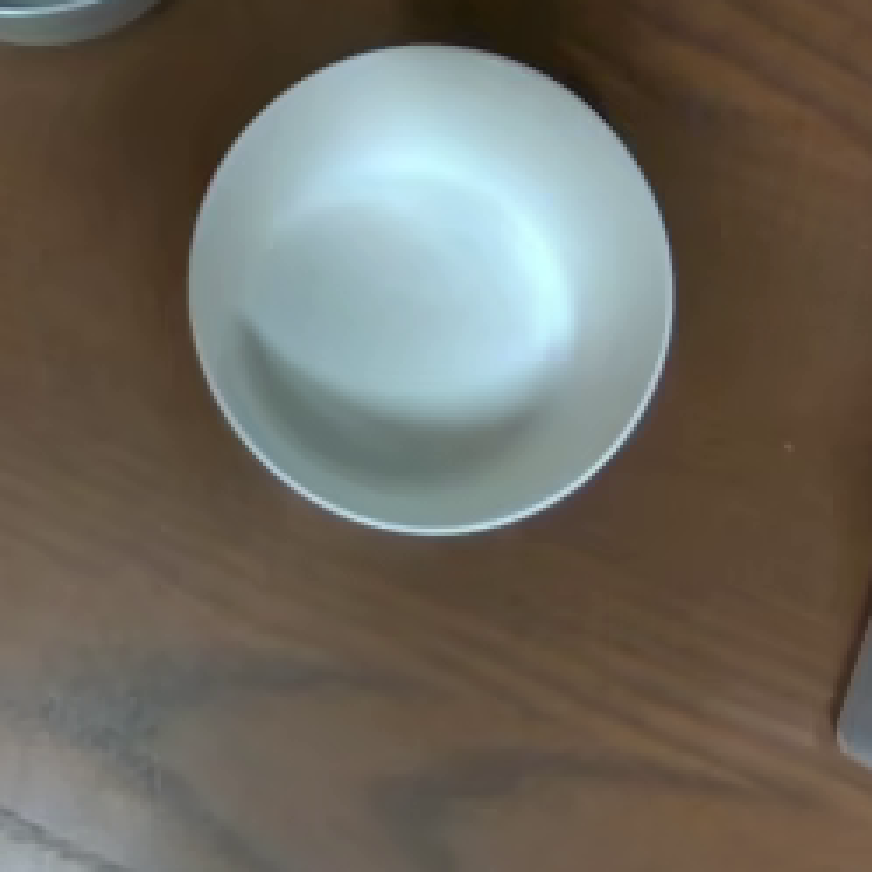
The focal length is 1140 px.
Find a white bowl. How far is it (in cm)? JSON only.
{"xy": [432, 243], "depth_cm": 32.1}
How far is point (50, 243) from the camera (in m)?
0.318
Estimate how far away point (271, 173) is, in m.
0.298
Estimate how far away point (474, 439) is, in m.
0.320
